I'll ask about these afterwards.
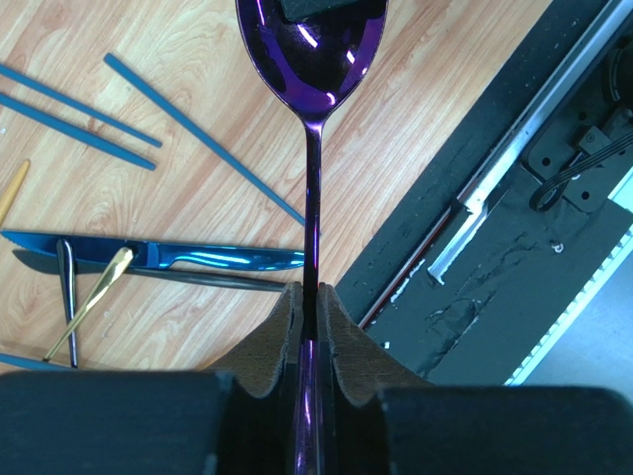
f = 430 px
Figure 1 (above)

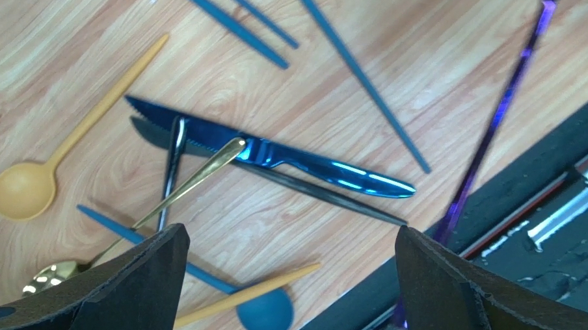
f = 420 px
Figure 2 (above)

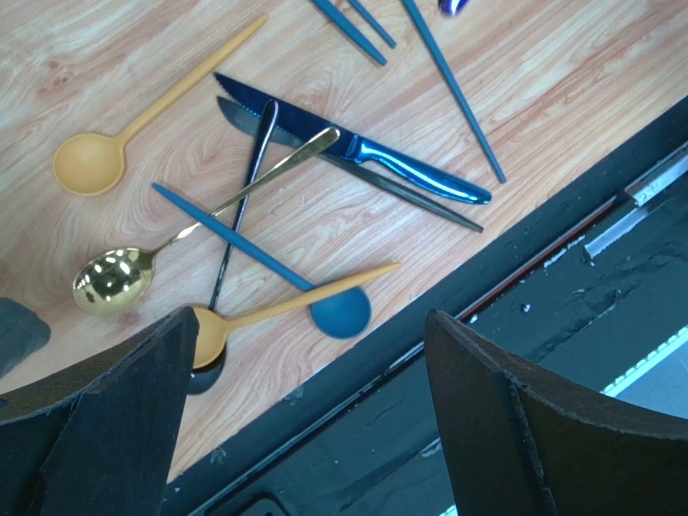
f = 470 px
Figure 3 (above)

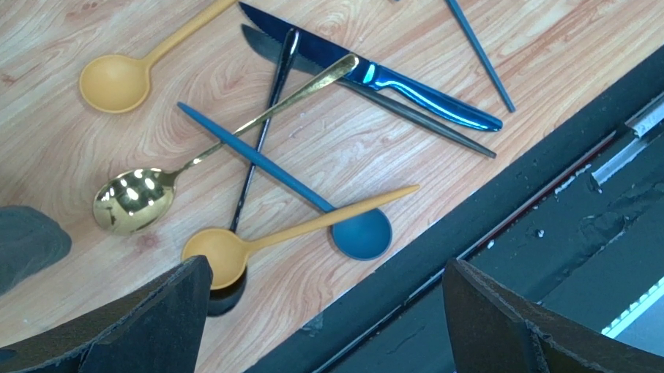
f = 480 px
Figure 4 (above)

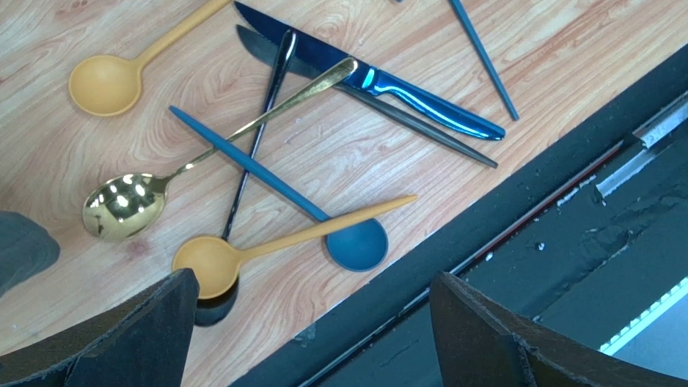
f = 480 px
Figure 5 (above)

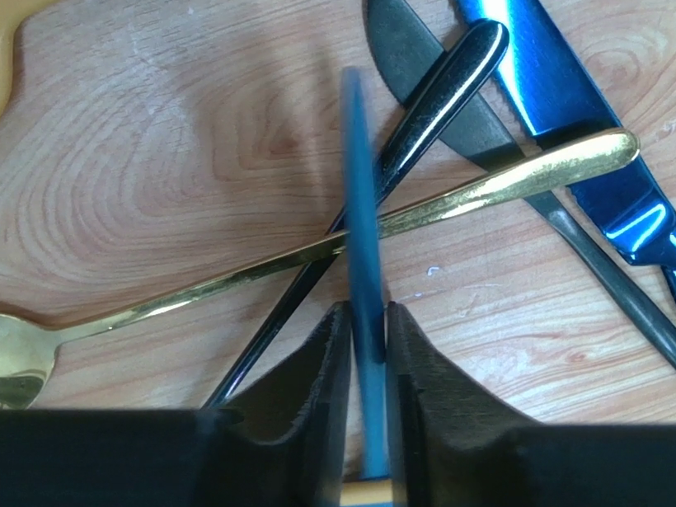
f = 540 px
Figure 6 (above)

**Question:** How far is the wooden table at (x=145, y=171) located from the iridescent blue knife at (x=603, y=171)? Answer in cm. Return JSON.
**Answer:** {"estimate_cm": 11.2}

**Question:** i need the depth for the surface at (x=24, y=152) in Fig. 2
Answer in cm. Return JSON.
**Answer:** {"estimate_cm": 31.5}

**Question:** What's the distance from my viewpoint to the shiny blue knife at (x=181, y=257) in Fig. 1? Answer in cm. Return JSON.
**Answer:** {"estimate_cm": 30.4}

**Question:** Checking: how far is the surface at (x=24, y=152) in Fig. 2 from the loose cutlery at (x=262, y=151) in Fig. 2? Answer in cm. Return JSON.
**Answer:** {"estimate_cm": 18.0}

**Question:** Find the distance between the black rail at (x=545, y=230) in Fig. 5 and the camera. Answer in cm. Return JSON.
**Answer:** {"estimate_cm": 37.9}

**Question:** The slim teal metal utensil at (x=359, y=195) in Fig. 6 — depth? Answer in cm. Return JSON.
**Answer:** {"estimate_cm": 12.8}

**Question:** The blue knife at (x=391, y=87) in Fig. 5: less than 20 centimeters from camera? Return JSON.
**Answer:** {"estimate": false}

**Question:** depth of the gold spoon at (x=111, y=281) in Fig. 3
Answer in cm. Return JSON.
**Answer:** {"estimate_cm": 29.1}

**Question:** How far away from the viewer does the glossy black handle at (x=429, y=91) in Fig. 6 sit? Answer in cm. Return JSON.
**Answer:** {"estimate_cm": 12.3}

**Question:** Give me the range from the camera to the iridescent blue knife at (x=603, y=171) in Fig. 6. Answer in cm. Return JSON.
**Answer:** {"estimate_cm": 13.0}

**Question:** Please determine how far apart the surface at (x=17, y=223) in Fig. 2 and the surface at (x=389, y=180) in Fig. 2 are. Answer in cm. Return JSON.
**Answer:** {"estimate_cm": 28.3}

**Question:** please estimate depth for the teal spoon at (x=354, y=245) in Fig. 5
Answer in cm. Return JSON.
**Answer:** {"estimate_cm": 33.6}

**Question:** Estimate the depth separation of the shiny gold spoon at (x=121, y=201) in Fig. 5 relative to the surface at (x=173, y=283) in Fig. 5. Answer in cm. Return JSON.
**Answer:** {"estimate_cm": 16.6}

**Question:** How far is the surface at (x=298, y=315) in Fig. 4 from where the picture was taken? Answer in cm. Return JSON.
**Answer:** {"estimate_cm": 34.5}

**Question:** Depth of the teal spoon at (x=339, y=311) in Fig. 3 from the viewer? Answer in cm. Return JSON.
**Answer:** {"estimate_cm": 33.7}

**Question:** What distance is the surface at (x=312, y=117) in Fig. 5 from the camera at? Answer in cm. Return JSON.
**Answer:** {"estimate_cm": 34.4}

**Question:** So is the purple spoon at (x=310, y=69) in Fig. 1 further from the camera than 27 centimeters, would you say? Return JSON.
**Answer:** {"estimate": false}

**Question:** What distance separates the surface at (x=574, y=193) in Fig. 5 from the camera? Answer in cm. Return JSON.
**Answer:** {"estimate_cm": 38.6}

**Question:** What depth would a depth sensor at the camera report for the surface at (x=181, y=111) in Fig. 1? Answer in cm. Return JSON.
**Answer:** {"estimate_cm": 29.4}

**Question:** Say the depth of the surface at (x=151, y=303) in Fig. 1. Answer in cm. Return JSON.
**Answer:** {"estimate_cm": 31.3}

